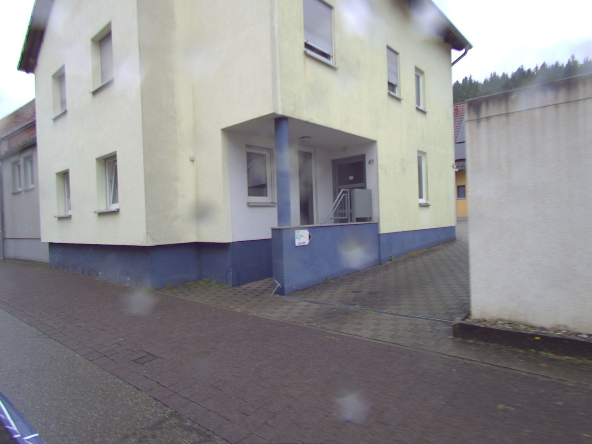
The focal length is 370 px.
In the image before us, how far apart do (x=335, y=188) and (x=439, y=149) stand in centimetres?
446

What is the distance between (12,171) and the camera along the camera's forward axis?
15.5 metres

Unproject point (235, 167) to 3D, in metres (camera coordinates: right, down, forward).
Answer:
(-1.24, -1.11, 7.63)

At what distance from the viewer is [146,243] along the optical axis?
7250mm

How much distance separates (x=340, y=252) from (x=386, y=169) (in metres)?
2.83

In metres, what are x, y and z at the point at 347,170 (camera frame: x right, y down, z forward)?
(1.43, -1.39, 10.23)

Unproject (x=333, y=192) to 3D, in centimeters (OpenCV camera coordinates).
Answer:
(104, -78, 1019)

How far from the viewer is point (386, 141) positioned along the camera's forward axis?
9480 mm

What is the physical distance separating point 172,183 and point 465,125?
5.70 meters

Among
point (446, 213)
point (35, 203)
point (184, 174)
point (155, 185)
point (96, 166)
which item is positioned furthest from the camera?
point (35, 203)

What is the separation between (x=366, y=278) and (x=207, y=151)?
14.3 feet

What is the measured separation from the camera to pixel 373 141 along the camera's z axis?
9.07 meters

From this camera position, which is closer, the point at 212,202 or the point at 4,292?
the point at 212,202

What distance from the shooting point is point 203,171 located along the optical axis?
25.5 feet

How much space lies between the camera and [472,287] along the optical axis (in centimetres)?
636

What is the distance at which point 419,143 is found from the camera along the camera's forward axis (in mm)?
11025

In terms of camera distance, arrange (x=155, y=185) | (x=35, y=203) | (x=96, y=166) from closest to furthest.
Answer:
1. (x=155, y=185)
2. (x=96, y=166)
3. (x=35, y=203)

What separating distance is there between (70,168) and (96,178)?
5.83 feet

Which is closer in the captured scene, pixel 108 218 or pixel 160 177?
pixel 160 177

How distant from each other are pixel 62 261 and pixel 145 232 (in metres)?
5.62

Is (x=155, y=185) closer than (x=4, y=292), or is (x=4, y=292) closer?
(x=155, y=185)

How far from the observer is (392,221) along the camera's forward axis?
9.60 metres

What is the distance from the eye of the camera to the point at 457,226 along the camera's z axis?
13.4 metres
